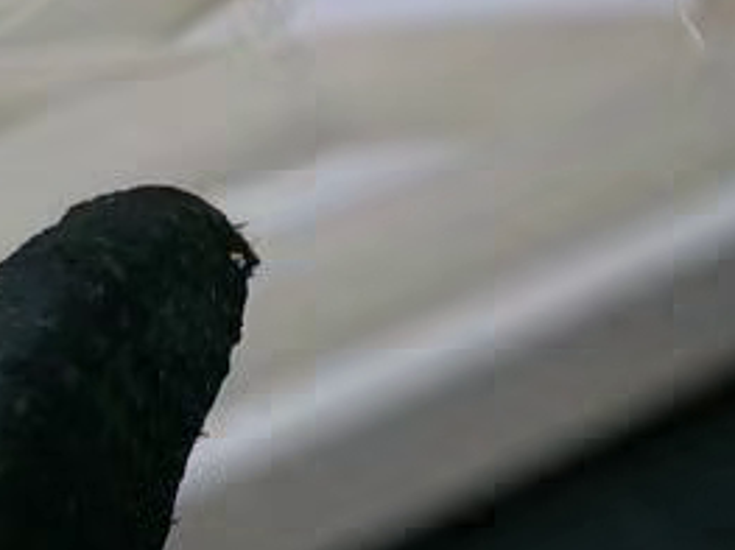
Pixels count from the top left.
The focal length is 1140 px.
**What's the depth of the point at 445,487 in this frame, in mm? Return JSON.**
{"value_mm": 193}

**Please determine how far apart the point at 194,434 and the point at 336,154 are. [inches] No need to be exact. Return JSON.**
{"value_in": 7}

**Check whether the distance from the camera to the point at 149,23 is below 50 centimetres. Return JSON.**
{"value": true}

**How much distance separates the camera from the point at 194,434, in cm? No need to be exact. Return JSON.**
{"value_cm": 9}

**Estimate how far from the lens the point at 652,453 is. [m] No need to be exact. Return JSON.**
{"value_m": 0.19}

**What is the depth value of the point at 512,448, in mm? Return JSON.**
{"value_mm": 194}

